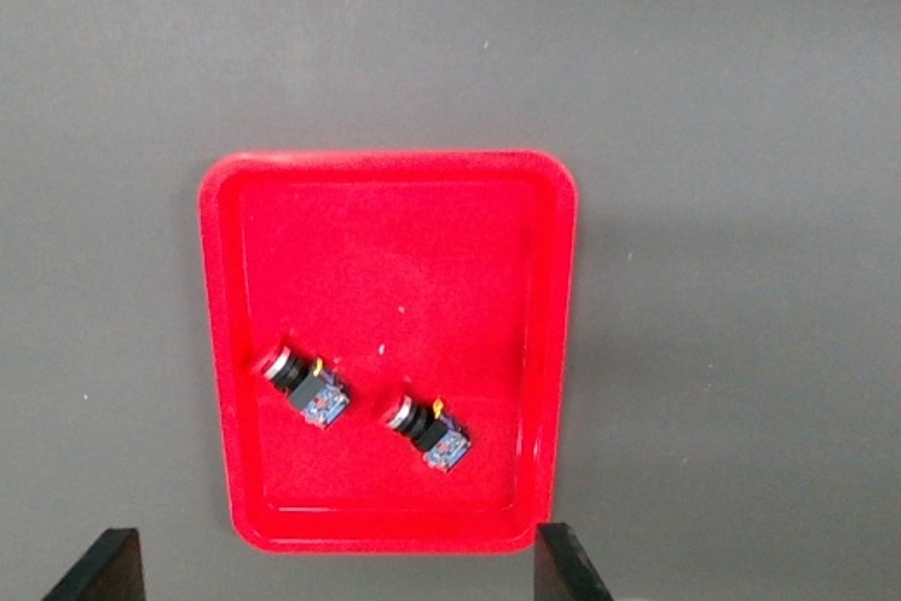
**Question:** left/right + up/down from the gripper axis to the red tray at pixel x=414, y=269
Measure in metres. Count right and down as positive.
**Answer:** (0.034, -0.067)

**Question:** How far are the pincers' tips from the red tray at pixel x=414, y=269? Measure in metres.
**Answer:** 0.366

